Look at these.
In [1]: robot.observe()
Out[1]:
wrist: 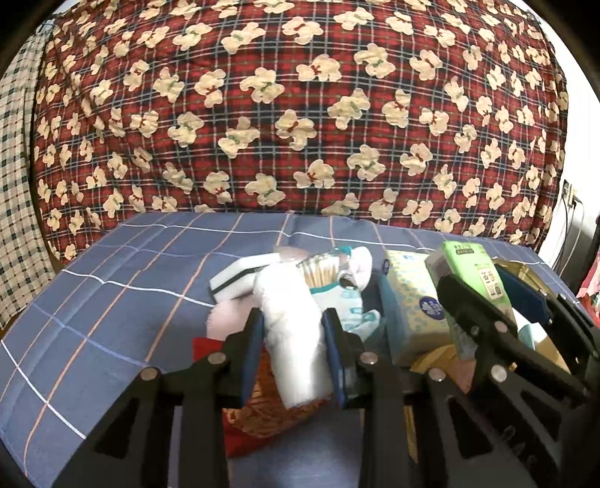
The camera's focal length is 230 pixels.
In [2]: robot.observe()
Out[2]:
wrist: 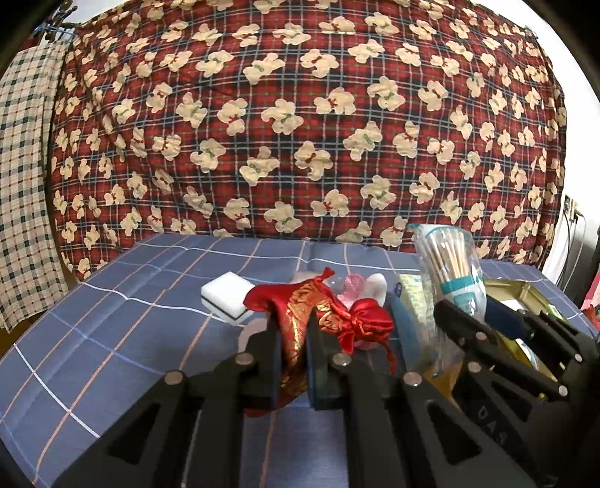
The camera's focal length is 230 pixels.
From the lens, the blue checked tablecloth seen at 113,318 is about 0.22 m away.
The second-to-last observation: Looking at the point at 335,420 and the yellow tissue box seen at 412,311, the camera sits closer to the point at 335,420.
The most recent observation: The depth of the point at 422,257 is 0.15 m.
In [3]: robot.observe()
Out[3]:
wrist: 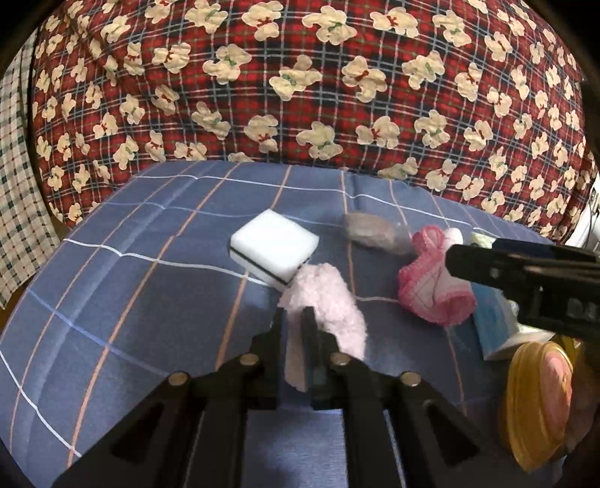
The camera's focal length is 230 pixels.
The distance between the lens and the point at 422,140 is 0.31 m.
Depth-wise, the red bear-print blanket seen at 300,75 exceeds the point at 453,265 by 0.16 m.
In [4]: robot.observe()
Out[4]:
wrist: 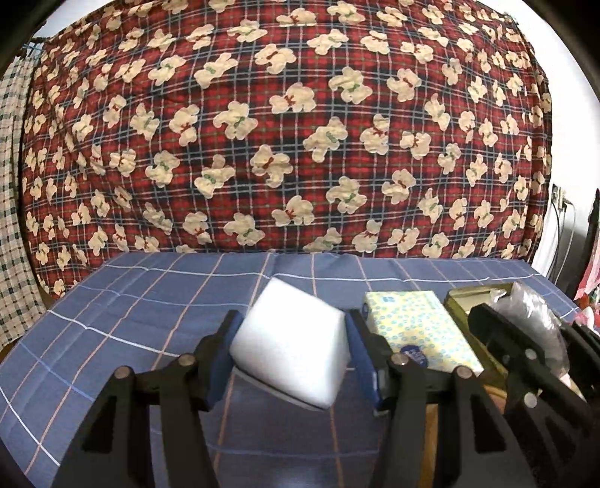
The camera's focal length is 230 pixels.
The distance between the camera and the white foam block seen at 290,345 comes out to 0.10 m.
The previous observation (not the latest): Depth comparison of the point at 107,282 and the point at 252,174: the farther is the point at 252,174.
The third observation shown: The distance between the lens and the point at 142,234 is 0.21 m.
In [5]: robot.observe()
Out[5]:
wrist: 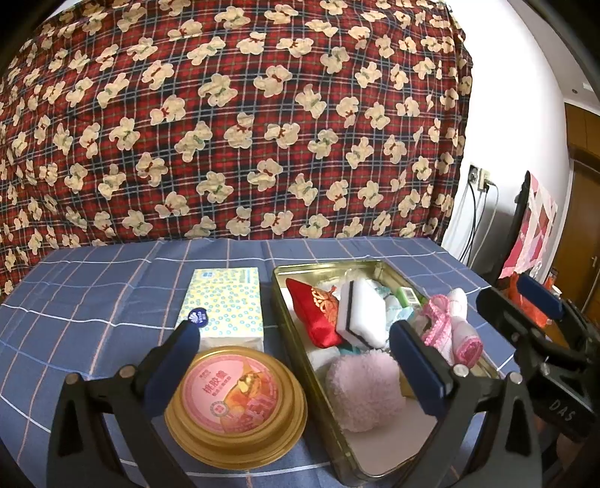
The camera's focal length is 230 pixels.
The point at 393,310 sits 0.23 m from the camera.
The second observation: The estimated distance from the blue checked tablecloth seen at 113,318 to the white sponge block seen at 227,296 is 0.16 m.
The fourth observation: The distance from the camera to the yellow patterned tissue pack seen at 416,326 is 0.18 m.
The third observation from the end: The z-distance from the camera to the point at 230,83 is 0.27 m.
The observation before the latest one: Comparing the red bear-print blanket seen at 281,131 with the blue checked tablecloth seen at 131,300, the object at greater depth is the red bear-print blanket.
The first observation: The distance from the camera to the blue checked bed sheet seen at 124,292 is 0.22 m.
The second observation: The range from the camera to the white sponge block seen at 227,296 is 0.25 m.
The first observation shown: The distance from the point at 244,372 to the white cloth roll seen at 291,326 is 0.04 m.
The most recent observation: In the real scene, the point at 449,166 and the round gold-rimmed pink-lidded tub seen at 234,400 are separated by 0.76 m, point to point.
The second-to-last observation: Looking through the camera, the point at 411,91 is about 0.31 m away.
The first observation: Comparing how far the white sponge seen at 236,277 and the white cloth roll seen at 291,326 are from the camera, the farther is the white sponge.
